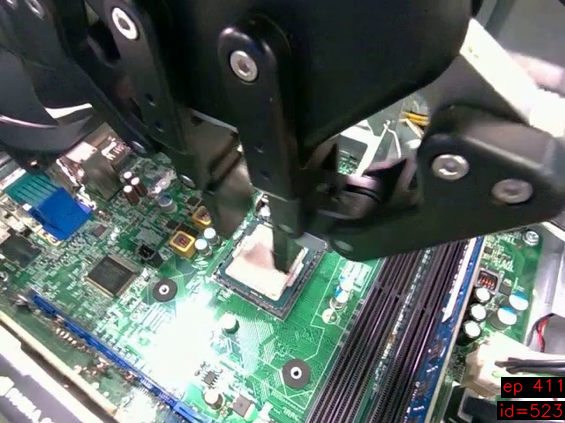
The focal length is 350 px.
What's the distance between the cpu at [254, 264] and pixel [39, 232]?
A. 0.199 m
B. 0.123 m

B

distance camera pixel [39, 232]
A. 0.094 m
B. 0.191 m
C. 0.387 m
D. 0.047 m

B

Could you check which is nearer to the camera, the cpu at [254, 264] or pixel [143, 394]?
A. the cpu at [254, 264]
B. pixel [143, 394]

B

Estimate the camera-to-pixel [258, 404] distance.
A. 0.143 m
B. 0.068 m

A

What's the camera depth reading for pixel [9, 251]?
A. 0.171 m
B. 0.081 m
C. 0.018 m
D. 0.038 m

A

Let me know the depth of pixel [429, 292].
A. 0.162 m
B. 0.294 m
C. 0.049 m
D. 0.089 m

A

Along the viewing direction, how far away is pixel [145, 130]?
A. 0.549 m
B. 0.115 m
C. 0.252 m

B

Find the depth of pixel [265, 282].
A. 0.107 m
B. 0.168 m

B

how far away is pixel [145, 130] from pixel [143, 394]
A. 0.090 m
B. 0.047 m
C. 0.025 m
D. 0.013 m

A

